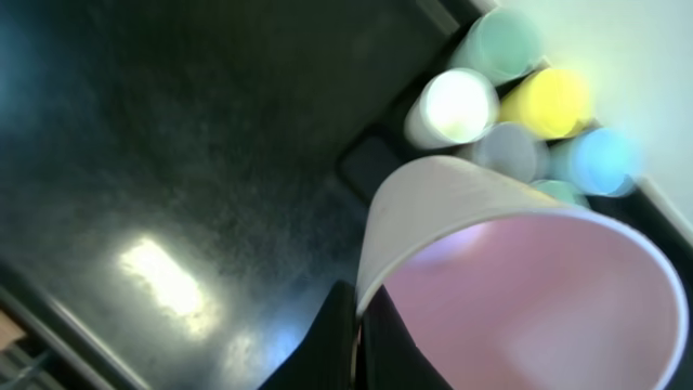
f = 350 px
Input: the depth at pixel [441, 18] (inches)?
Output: 17.1 inches
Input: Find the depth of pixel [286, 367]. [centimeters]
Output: 6.2 centimeters
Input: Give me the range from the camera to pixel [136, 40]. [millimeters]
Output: 364 millimeters
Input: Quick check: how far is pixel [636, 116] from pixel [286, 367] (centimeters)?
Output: 45.0 centimeters
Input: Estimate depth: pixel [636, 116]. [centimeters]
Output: 36.1 centimeters
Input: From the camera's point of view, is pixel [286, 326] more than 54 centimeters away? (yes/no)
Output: no
